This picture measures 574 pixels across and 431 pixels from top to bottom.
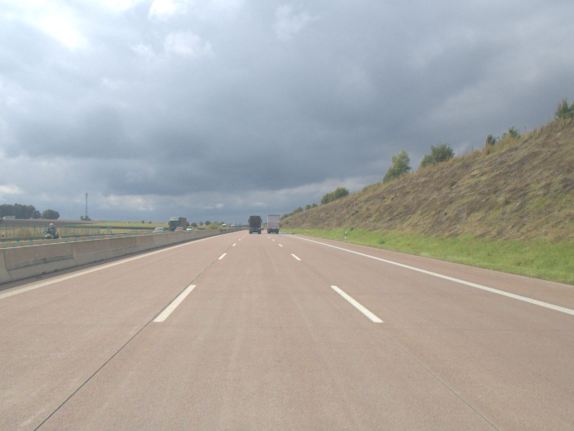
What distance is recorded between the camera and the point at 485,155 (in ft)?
236

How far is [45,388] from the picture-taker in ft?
19.6

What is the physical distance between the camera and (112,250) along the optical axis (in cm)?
2796

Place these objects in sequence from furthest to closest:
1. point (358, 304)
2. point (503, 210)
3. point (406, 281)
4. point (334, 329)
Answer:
1. point (503, 210)
2. point (406, 281)
3. point (358, 304)
4. point (334, 329)

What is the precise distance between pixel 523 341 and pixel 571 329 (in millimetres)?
1500

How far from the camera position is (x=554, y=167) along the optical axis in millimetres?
44122

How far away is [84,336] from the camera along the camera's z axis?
8597mm

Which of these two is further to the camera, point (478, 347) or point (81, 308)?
point (81, 308)

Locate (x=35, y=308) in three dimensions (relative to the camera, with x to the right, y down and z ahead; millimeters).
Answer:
(-4516, 1582, 11444)

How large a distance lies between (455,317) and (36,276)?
1198 cm

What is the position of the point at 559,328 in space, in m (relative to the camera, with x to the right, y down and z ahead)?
(4.14, 1.65, 9.95)

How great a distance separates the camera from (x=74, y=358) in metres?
7.24

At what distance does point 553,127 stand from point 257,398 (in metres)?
58.1

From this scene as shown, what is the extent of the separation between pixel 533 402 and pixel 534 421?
533mm

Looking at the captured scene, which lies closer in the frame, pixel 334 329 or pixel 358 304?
pixel 334 329

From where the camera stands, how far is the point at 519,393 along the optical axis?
19.9ft

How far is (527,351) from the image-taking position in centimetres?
806

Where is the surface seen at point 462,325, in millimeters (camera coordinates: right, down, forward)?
(2727, 1635, 10113)

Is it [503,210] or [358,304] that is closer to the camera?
[358,304]

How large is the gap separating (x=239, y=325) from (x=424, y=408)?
470 centimetres

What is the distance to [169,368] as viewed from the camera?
685cm

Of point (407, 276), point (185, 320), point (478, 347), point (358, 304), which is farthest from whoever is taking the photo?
point (407, 276)

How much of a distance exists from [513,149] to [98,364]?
6118 centimetres
